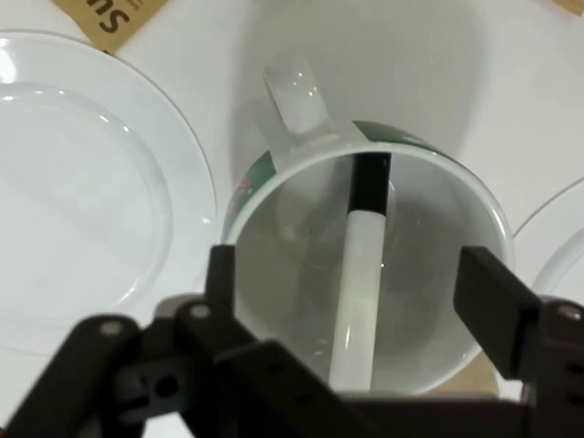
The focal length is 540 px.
At what distance from the camera does the mug at [433, 241] appear?
Roughly 28.2 centimeters.
How far from the camera would you say the marker at [361, 264] is?
Depth: 24.9 centimeters.
How far apart are the marker at [361, 264] and the spot at pixel [96, 387] in real space, point to point?
About 16.9 centimeters, straight-line.
